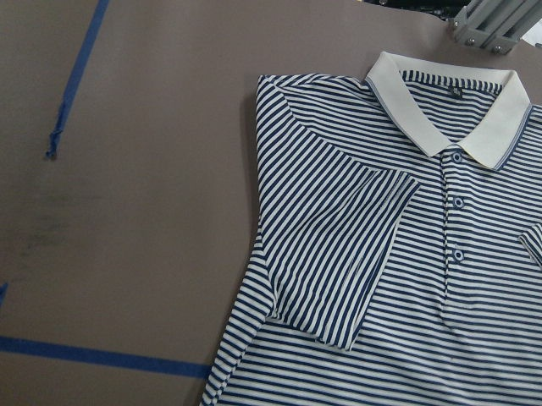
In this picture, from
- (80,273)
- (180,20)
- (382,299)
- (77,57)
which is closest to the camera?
(80,273)

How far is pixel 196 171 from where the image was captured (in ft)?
1.134

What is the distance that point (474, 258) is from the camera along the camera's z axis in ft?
1.174

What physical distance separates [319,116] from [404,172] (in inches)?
3.78

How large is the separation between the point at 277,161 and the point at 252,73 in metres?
0.099

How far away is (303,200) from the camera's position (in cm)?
34.9

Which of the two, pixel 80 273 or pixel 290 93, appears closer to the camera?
pixel 80 273

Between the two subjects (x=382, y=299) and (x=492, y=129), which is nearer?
(x=382, y=299)

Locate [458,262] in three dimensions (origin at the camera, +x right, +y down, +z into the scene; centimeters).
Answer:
(16.7, 5.1, 35.2)

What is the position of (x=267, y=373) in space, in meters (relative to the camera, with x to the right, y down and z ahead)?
(-0.003, 0.127, 0.298)

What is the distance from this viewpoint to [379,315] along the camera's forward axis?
1.063 ft

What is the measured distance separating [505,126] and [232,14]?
1.003 ft

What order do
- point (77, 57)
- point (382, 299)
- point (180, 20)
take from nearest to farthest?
point (382, 299) → point (77, 57) → point (180, 20)

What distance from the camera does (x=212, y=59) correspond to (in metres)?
0.384

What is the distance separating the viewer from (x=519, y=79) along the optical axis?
0.427 meters

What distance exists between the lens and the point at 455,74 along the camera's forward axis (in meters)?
0.421

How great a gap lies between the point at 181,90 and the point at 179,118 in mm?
30

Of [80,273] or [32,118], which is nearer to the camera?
[80,273]

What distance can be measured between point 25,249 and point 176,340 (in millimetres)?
135

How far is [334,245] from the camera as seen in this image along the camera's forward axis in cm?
34.3

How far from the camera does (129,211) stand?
32.5cm

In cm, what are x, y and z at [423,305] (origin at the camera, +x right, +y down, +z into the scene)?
(12.9, 8.5, 33.4)

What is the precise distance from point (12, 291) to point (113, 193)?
103 millimetres
